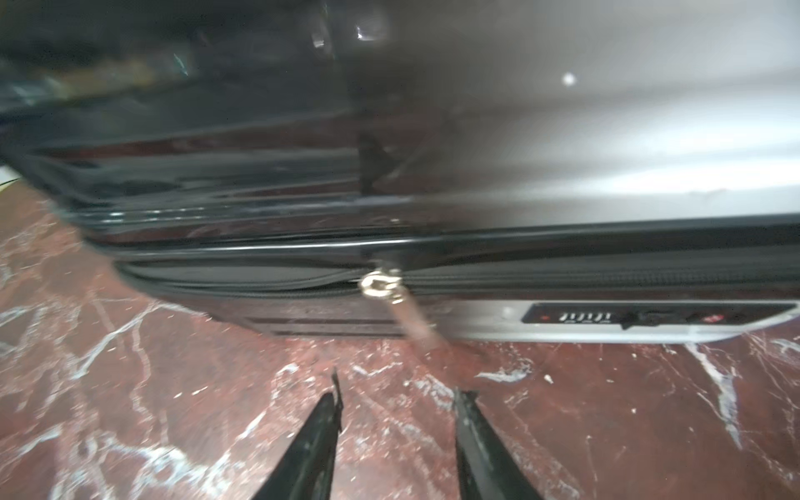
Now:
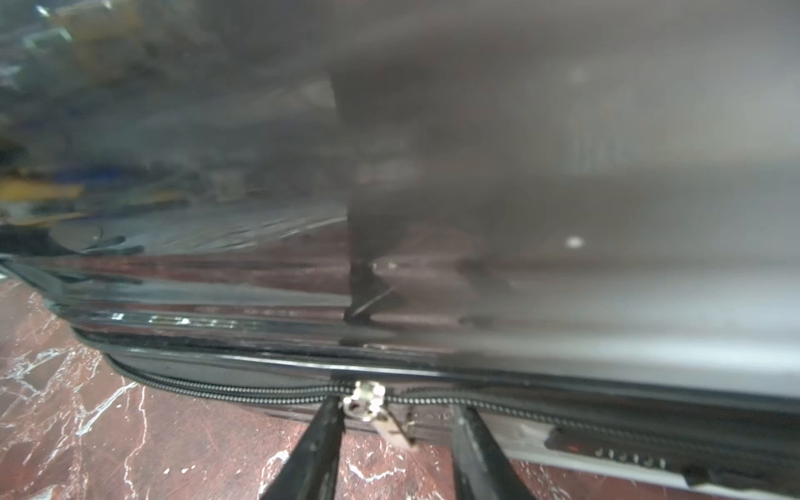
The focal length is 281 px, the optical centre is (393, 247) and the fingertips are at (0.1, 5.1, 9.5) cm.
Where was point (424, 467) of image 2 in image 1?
[417, 358]
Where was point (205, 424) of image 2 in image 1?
[208, 353]
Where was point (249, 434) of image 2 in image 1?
[255, 355]
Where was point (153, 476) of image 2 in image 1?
[166, 400]
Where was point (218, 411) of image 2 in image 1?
[220, 341]
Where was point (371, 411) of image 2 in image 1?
[390, 289]
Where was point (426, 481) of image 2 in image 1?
[419, 368]
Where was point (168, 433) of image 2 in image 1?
[172, 364]
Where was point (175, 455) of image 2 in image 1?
[185, 381]
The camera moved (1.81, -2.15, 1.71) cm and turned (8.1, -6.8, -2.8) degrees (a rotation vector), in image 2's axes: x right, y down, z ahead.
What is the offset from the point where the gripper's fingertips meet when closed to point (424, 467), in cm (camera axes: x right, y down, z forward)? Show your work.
Match in image 1: (417, 358)
Lens distortion: small, but non-square pixels can throw off triangulation
Estimated depth ≈ 17.7 cm
Right of the camera ≈ 2.0 cm
Down from the camera ≈ 13.0 cm
Offset = (right, down, depth) − fingertips = (2.0, 13.0, 17.7) − (0.1, 5.1, 9.5) = (1.9, 7.9, 8.2) cm
Would the fingertips close on that exact spot? no
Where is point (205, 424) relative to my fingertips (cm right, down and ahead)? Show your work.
Match in image 1: (208, 353)
Lens distortion: small, but non-square pixels can throw off triangulation
Estimated depth ≈ 22.6 cm
Right of the camera ≈ -15.2 cm
Down from the camera ≈ 13.3 cm
Offset = (right, down, depth) − fingertips = (-15.2, 13.3, 22.6) − (0.1, 5.1, 9.5) = (-15.3, 8.2, 13.1) cm
Would the fingertips close on that exact spot? no
